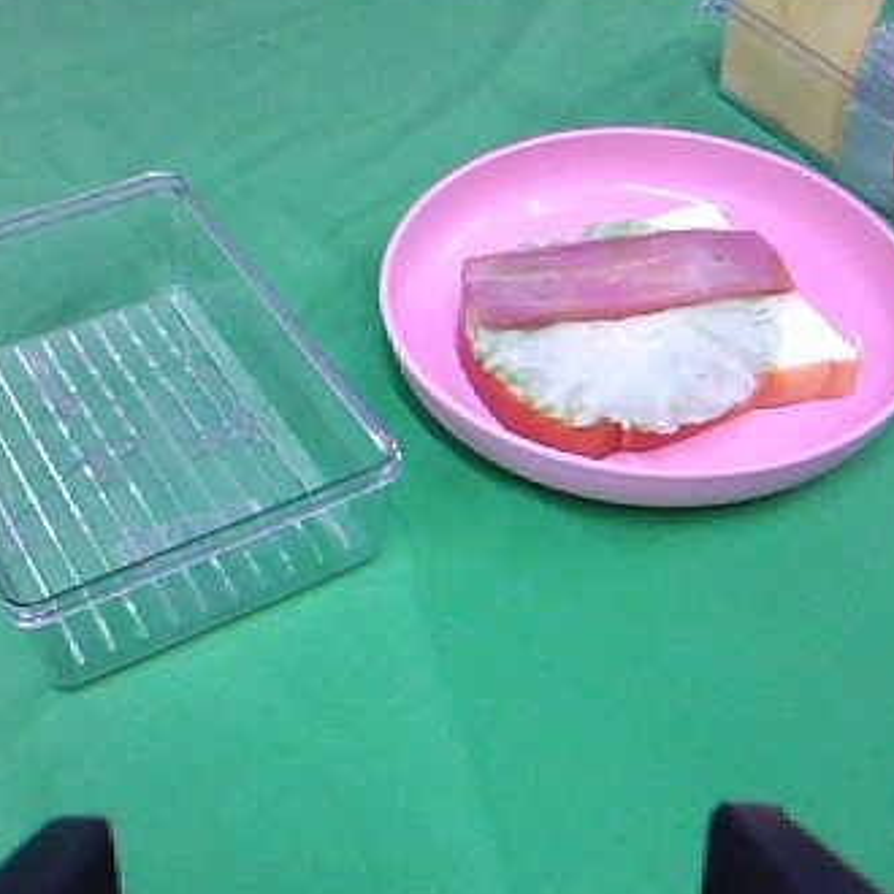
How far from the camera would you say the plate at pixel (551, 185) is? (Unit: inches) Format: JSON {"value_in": 22.8}
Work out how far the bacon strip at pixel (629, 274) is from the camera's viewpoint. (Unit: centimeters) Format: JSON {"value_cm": 52.0}
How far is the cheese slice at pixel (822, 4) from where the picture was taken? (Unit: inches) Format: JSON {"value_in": 22.9}
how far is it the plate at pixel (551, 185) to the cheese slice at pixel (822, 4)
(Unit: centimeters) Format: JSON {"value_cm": 14.0}
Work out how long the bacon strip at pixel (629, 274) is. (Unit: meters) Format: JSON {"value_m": 0.126}
